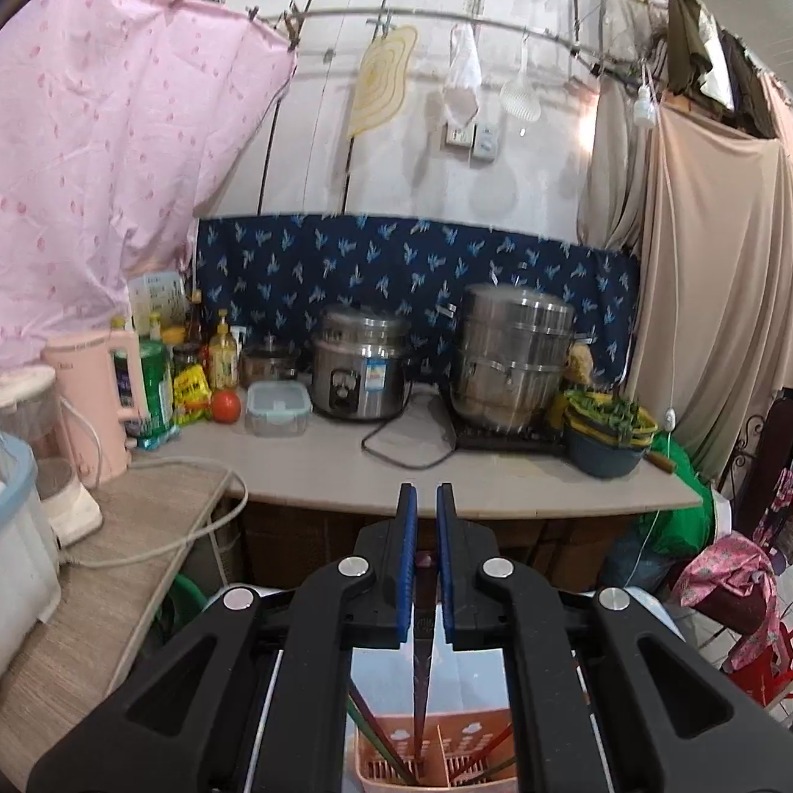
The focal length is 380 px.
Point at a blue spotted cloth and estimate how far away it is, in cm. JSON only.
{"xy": [274, 271], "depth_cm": 102.8}
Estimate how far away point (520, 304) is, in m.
0.761
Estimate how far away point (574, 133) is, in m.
1.042
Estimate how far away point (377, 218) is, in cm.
99.4
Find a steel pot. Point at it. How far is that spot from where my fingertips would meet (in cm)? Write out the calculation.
Where the fingertips would meet: at (425, 493), depth ≈ 13.1 cm
Steel pot: at (515, 334), depth ≈ 77.7 cm
Forward = object depth − fingertip depth = 77.7 − 13.1 = 64.6 cm
Right of the fingertips ≈ 18.9 cm
Down from the fingertips ≈ -16.4 cm
Distance = √(forward² + right² + down²) = √(64.6² + 18.9² + (-16.4)²) = 69.3 cm
